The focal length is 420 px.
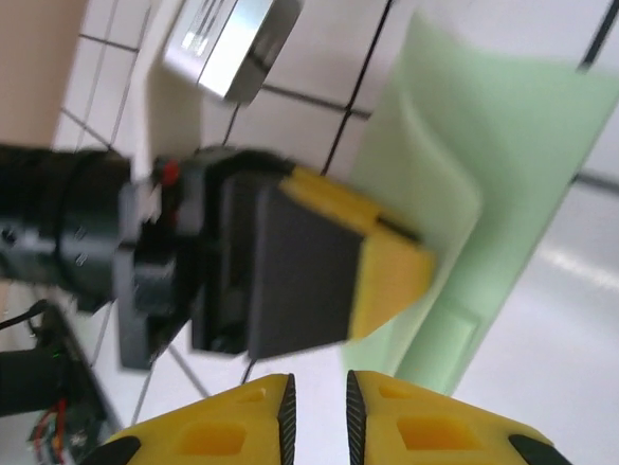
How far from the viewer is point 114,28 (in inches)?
18.42

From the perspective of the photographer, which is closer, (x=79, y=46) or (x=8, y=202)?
(x=8, y=202)

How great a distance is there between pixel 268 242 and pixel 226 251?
16 mm

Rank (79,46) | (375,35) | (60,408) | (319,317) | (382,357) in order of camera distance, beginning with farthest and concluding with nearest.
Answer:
(79,46)
(60,408)
(375,35)
(382,357)
(319,317)

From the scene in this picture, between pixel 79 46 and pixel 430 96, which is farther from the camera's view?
pixel 79 46

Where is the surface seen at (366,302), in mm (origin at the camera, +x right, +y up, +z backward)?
(18, -22, -131)

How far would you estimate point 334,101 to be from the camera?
8.89 inches

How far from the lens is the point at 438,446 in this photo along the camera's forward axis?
2.76 inches

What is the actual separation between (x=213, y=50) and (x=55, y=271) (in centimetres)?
9.7

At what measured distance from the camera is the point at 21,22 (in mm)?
538

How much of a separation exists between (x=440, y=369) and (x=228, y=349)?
8.7cm

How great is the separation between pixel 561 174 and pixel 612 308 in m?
0.048

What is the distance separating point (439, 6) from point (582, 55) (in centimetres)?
6.9

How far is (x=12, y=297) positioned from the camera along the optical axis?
2.137ft

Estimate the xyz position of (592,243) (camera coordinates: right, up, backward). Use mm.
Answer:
(95, -4, -138)

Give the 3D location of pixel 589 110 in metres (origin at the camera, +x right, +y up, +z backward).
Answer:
(0.097, 0.042, -0.143)

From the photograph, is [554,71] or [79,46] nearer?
[554,71]

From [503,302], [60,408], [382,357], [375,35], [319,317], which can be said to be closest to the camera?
[319,317]

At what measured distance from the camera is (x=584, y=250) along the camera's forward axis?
0.457ft

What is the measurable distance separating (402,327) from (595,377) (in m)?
0.069

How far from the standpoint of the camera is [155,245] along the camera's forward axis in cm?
12.6

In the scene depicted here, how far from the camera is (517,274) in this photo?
153 millimetres

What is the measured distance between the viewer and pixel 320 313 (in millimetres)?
132
